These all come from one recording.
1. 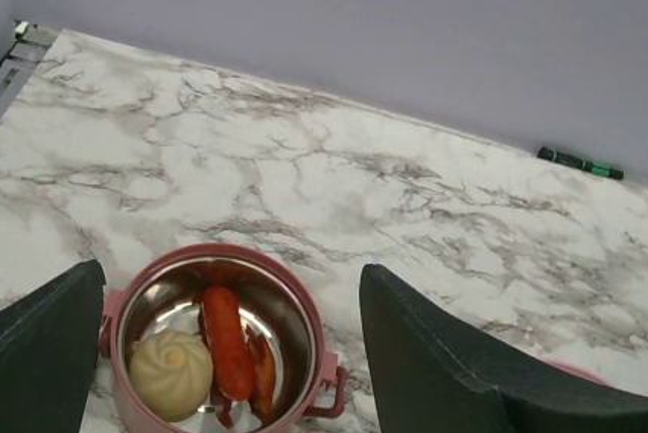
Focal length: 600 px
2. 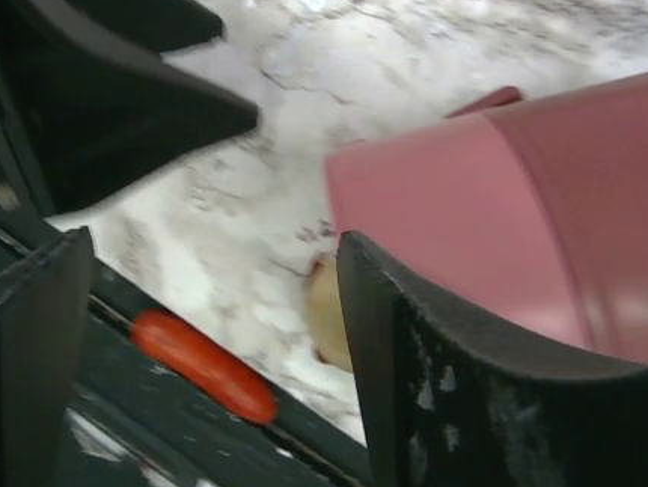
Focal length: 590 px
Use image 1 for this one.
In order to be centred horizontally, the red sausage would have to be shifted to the right.
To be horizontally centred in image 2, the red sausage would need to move right.
